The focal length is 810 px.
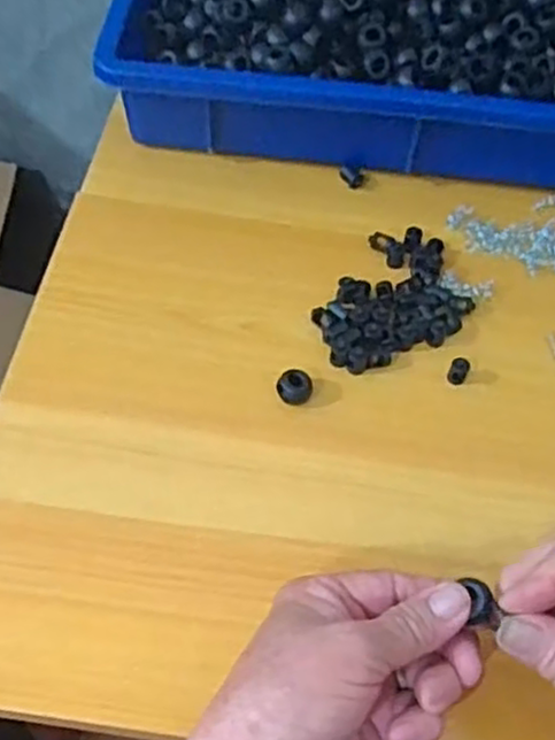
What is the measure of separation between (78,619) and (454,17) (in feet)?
1.281

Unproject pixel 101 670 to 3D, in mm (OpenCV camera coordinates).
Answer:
(-73, 124, 324)

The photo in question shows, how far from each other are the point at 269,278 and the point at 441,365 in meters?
0.107

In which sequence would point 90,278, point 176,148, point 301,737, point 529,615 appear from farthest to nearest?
point 176,148 > point 90,278 > point 529,615 > point 301,737

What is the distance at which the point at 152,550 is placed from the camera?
1.192ft

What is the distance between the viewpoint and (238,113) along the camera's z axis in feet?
1.613

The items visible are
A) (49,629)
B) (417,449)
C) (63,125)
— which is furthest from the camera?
(63,125)

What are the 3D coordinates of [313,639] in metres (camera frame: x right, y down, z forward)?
(0.012, 0.093, 0.270)

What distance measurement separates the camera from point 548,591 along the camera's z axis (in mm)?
282

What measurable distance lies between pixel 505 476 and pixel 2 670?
0.247m

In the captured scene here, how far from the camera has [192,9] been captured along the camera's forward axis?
51.7cm

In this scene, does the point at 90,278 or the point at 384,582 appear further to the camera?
the point at 90,278

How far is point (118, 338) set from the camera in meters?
0.432

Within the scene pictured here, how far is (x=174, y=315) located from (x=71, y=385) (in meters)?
0.069

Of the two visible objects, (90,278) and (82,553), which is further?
(90,278)

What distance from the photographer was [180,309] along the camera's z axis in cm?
44.8

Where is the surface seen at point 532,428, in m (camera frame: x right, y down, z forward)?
(0.131, 0.030, 0.414)

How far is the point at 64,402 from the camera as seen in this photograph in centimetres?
40.5

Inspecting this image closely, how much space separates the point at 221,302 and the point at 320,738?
0.256 metres

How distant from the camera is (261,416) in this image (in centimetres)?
40.7

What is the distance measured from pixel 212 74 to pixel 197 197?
6.7 cm

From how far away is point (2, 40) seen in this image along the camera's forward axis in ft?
2.519

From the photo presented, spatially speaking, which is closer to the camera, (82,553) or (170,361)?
(82,553)
